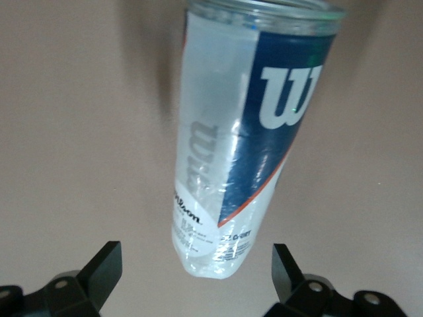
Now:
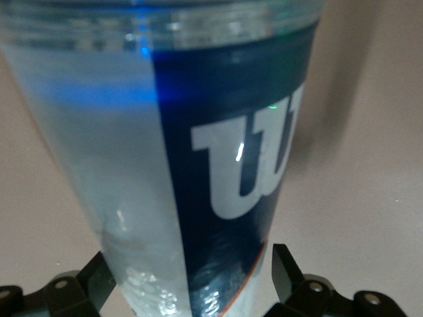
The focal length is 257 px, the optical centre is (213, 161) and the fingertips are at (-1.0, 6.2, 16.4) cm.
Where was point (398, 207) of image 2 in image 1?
[377, 189]
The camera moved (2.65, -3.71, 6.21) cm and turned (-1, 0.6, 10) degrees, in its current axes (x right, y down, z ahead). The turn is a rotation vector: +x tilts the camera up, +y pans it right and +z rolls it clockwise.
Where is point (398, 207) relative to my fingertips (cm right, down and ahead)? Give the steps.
Match in image 1: (377, 189)
Lens distortion: small
With the camera's turn undone = (377, 189) rotated by (1, -0.6, -10) degrees = (375, 156)
Shift in y = 156 - 207 = -51 px
Pixels from centre = 156 - 161 = -5 px
Depth = (focal length * move down - pixels from centre * move ahead) / shift = (257 * (-3.71) - (-5) * 6.21) / (-51) = (-953.47 - (-31.05)) / (-51) = -922.42 / (-51) = 18.1 cm
Right of the camera ~ 13.2 cm
Down from the camera ~ 3.3 cm
Offset = (right, down, depth) - fingertips = (13.2, 3.3, 18.1) - (-1.0, 6.2, 16.4) = (14.2, -2.9, 1.7) cm
Between the fingers? no
